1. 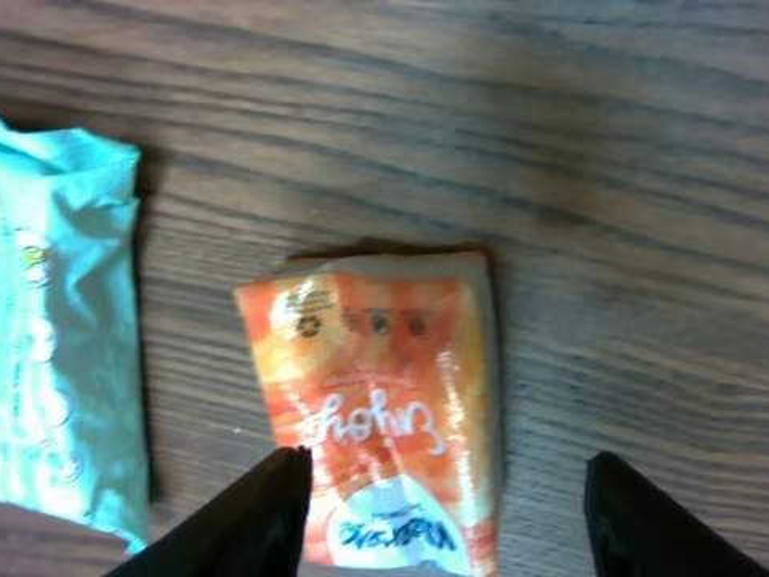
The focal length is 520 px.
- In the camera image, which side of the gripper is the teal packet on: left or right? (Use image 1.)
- left
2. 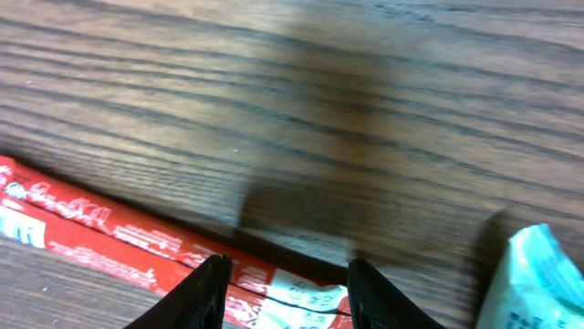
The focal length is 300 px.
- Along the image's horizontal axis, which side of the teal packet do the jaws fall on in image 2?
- left
